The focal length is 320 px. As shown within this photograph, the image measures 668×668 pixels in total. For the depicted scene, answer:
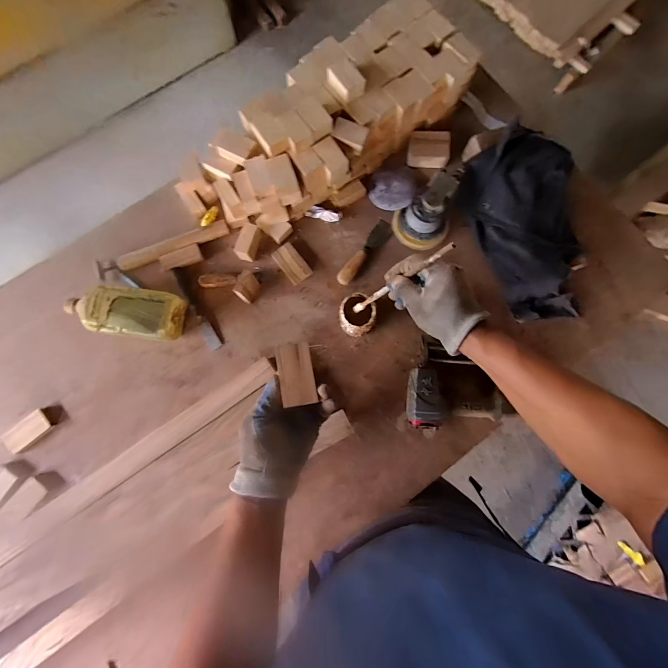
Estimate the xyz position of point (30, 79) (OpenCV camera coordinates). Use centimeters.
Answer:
(-116.3, -97.4, 121.9)

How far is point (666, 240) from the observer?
4.002ft

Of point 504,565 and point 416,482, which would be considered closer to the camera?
point 504,565

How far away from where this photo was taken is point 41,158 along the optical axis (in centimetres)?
133.8

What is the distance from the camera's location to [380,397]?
0.63m

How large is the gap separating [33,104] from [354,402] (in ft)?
5.67

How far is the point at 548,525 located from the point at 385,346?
1067 millimetres

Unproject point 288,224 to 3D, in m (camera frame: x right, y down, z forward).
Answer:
(-0.094, -0.226, 0.658)

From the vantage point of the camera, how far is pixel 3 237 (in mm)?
1398

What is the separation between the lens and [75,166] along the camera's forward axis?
1399 millimetres

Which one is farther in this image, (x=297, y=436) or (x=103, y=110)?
(x=103, y=110)

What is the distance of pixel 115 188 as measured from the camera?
4.974ft

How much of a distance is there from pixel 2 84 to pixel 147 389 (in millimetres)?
1466

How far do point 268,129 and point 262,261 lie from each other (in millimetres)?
236

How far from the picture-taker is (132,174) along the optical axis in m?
1.52

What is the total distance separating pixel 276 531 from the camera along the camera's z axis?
1.212 feet

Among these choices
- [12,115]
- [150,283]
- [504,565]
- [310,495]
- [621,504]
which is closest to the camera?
[504,565]

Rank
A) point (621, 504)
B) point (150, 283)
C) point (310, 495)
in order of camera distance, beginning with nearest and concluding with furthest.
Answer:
point (621, 504)
point (310, 495)
point (150, 283)

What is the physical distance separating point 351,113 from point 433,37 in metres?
0.22

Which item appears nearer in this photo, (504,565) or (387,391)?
(504,565)

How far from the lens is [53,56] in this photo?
121.3 centimetres

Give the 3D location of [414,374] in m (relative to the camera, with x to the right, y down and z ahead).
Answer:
(0.149, 0.076, 0.591)

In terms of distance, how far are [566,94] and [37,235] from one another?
8.187 feet
